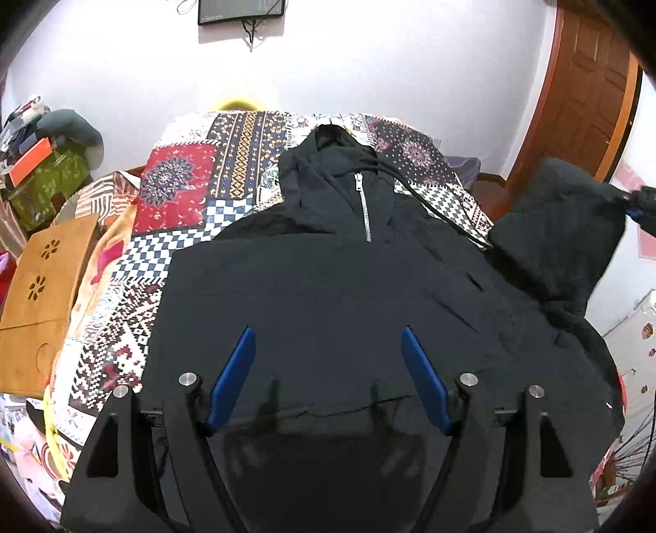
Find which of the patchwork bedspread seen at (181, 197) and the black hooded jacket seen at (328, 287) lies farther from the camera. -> Farther: the patchwork bedspread
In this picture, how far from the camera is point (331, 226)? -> Depth: 30.6 cm.
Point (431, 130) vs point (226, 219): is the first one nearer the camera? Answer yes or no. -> No
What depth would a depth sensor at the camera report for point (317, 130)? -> About 42.6 cm.
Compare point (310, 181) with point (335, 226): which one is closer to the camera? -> Point (335, 226).
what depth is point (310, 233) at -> Around 29.8 cm.
